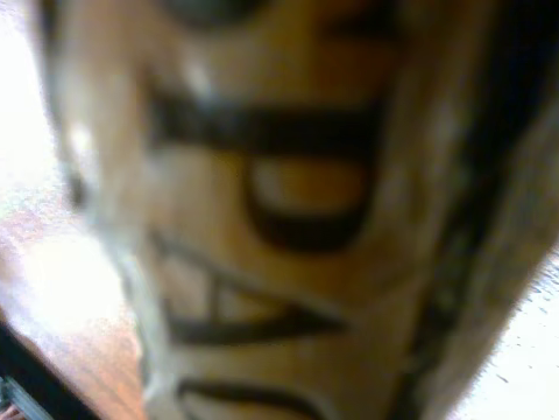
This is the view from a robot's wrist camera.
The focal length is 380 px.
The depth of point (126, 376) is 21.5 cm.
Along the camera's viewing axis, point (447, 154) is 7.6 cm out.
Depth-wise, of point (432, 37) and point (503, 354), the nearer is point (432, 37).
